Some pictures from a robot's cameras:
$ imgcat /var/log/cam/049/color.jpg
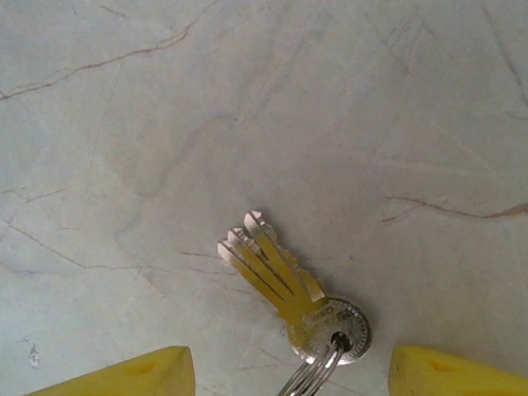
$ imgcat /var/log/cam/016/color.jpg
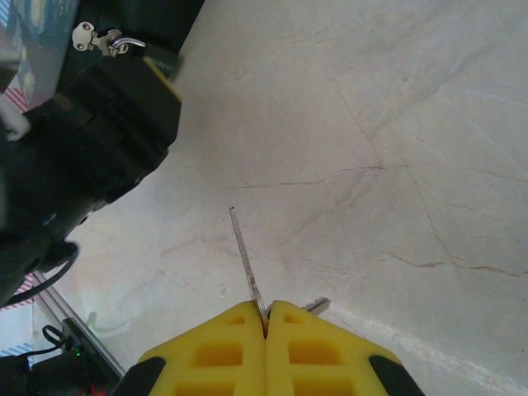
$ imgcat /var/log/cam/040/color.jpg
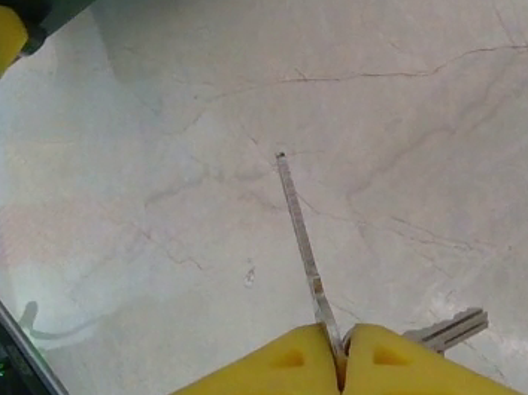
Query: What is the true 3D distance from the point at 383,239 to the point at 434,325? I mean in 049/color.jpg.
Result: 0.8 inches
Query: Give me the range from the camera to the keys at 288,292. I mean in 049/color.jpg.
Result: 3.7 inches
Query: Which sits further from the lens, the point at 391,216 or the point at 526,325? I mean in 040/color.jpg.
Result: The point at 391,216
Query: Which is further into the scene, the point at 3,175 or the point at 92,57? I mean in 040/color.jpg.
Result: The point at 3,175
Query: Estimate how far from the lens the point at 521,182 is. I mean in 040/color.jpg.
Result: 6.2 inches
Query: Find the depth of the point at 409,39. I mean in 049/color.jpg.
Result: 2.8 inches
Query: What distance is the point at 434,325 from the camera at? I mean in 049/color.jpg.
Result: 3.3 inches
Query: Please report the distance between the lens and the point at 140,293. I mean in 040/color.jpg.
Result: 13.5 inches
